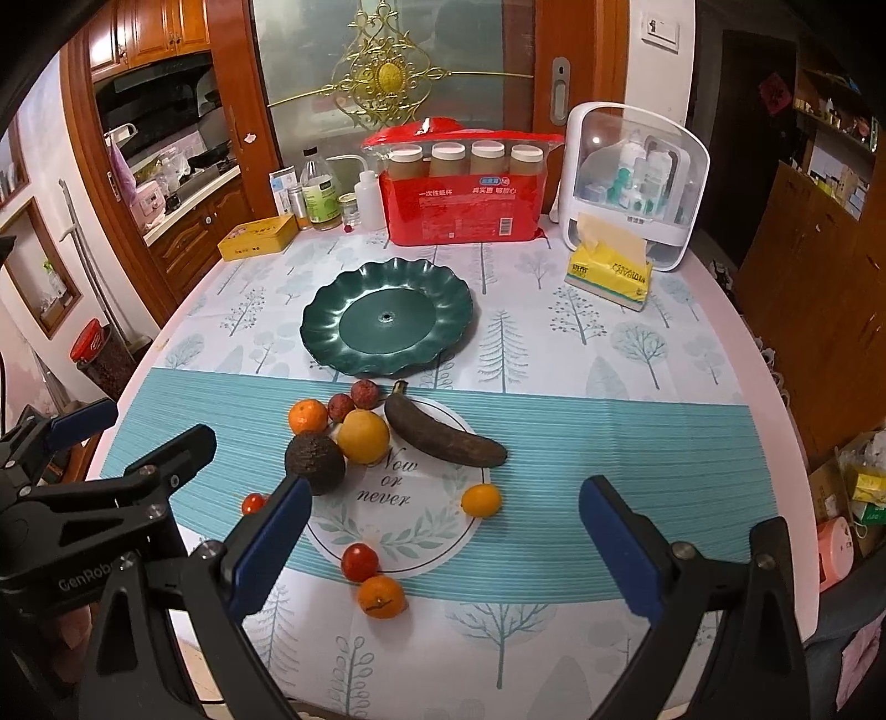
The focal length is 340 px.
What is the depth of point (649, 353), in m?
0.42
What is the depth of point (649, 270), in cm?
46.1
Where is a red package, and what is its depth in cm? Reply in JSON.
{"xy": [490, 206], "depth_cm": 52.7}
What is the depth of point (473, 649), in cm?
22.4
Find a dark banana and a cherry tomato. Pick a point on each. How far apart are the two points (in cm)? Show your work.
Dark banana: at (447, 443), depth ≈ 32.0 cm
Cherry tomato: at (358, 561), depth ≈ 25.6 cm
Gap across the image ≈ 12.2 cm
Depth gap = 32.0 - 25.6 = 6.4 cm
Straight-line distance = √(gap across the image² + depth gap²) = √(12.2² + 6.4²) = 13.8 cm
